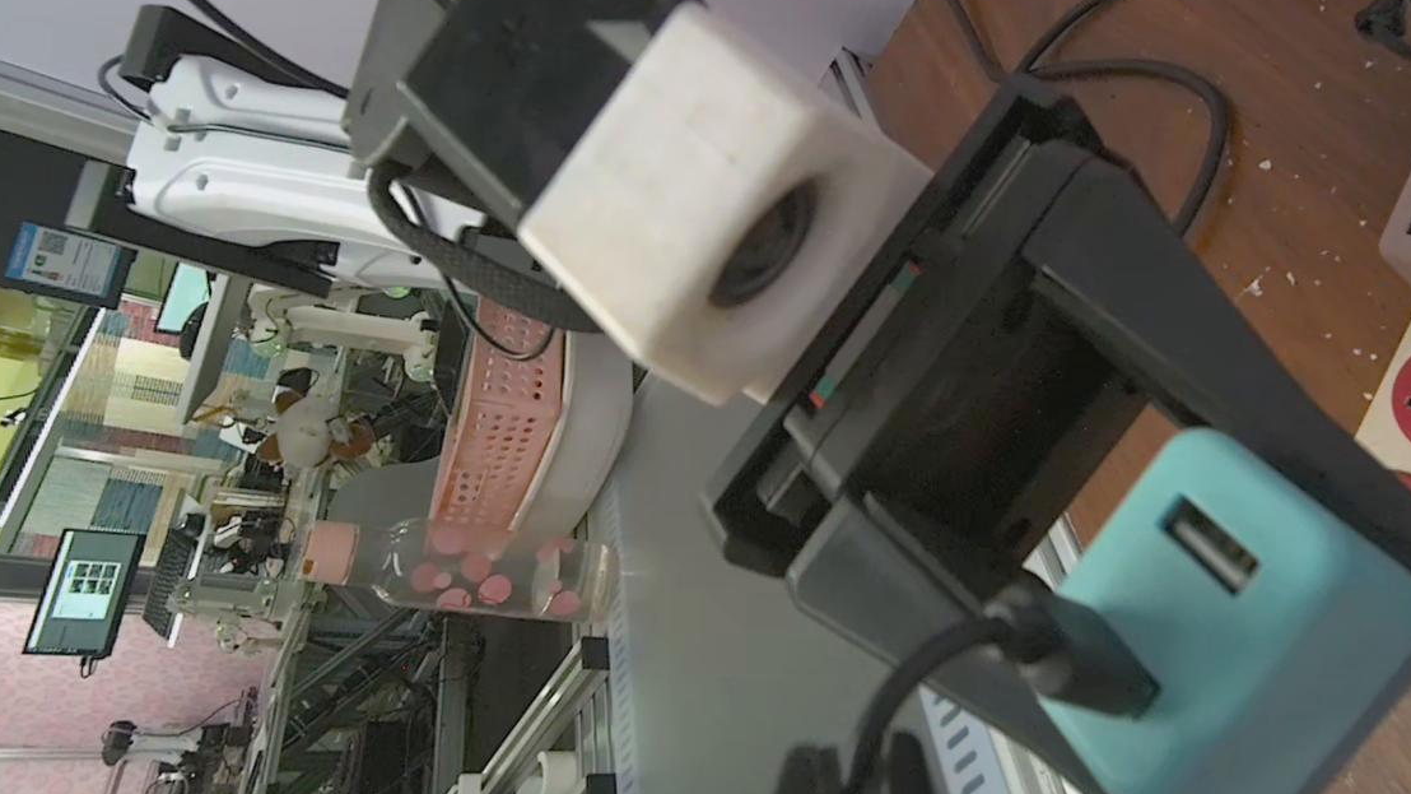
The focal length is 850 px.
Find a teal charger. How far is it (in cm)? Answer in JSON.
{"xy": [1284, 634], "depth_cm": 10.1}
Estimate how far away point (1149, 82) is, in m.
0.431
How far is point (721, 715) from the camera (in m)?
0.622
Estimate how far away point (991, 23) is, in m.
0.554
